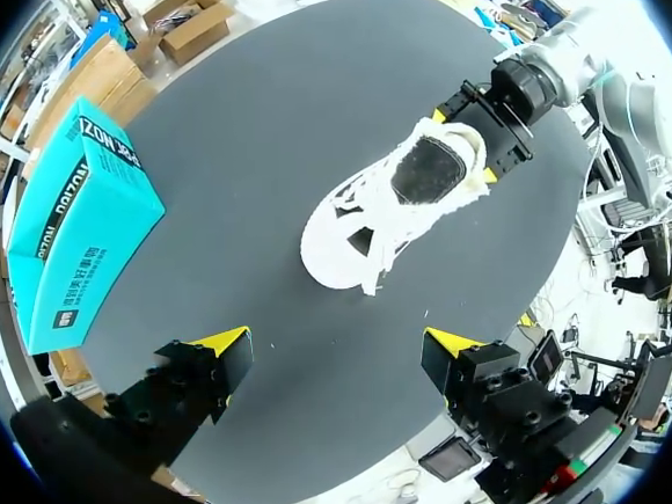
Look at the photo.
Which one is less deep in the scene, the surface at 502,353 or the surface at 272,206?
the surface at 502,353

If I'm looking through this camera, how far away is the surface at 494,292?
~0.277 m

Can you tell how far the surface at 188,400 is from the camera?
~0.055 m

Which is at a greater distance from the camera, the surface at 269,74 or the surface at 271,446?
the surface at 269,74

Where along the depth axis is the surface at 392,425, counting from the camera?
~0.257 m

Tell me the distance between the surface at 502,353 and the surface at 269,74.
~0.418 m

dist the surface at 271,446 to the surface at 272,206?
~0.321 m

